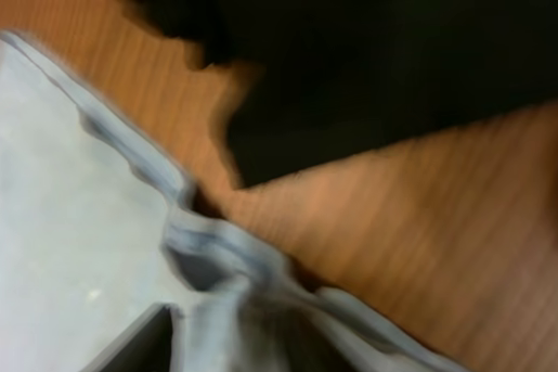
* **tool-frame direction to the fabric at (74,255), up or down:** down
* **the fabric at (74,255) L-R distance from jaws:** left 8.0 cm
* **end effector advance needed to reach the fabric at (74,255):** 7.9 cm
